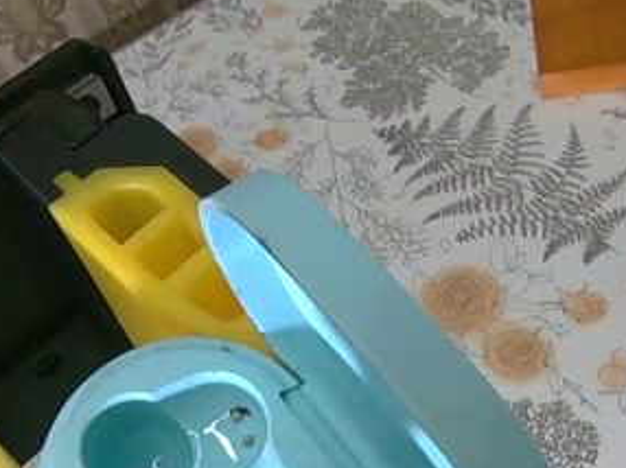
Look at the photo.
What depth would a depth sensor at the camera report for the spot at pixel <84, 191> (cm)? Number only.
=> 14.5
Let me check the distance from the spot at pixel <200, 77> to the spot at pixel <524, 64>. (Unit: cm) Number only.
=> 21.8
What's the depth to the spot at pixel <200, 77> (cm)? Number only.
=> 59.7
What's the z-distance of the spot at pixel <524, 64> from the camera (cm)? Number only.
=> 52.2
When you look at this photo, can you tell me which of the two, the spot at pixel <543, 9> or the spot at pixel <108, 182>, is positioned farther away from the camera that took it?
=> spot at pixel <543, 9>
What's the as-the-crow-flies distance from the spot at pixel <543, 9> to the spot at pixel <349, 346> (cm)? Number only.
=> 47.3
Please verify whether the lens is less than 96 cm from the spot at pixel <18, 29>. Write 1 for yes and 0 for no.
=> 1
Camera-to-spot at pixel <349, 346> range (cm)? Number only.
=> 9.5
